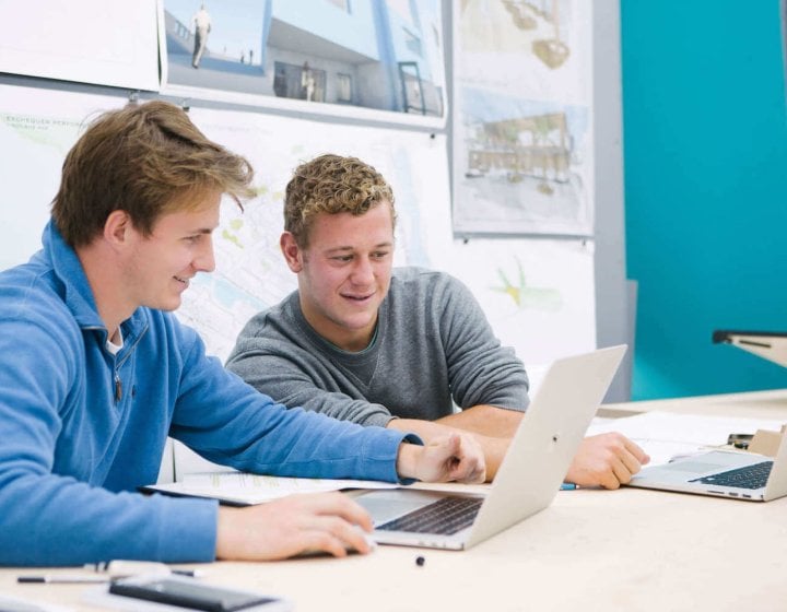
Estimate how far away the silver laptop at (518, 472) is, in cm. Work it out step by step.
Opposite edges: (371, 520), (625, 352)
True span ≈ 32.4 cm
Span in pixels = sqrt((625 - 371)^2 + (520 - 352)^2) = 305 px
Focal length ≈ 1100 px
Depth = focal length * true span / span in pixels = 1100 * 32.4 / 305 = 116.9 cm
